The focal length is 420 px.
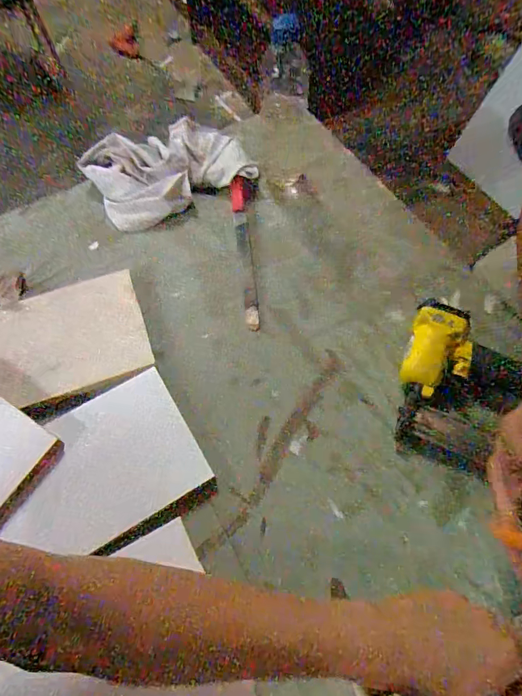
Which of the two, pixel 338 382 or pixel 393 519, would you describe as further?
pixel 338 382

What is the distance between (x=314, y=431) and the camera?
20.18 inches

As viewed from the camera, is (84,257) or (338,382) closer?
(338,382)

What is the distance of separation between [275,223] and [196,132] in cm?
21.7

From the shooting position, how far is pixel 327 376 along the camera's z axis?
542 millimetres

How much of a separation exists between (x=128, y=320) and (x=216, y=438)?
0.671ft

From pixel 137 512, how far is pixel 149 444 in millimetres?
75

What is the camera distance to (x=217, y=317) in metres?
0.580

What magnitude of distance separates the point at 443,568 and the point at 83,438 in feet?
1.378

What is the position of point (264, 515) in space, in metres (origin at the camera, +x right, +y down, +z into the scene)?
(0.004, 0.187, 0.474)

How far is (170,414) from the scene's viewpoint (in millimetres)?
513

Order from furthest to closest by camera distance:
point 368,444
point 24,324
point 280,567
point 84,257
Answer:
point 84,257 → point 24,324 → point 368,444 → point 280,567

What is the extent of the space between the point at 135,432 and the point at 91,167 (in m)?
0.433

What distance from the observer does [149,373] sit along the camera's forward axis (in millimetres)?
529

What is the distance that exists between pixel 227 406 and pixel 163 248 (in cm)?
26.7

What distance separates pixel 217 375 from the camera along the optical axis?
1.780 feet

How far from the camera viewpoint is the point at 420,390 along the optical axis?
1.651 feet

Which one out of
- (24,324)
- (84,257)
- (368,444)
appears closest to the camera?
(368,444)

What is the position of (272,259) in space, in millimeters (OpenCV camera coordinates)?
(17, -132, 633)

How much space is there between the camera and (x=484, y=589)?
420 mm

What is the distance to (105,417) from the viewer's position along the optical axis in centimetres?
51.2

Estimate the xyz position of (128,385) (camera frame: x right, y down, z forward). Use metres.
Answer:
(-0.164, 0.047, 0.526)

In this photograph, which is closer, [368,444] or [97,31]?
[368,444]
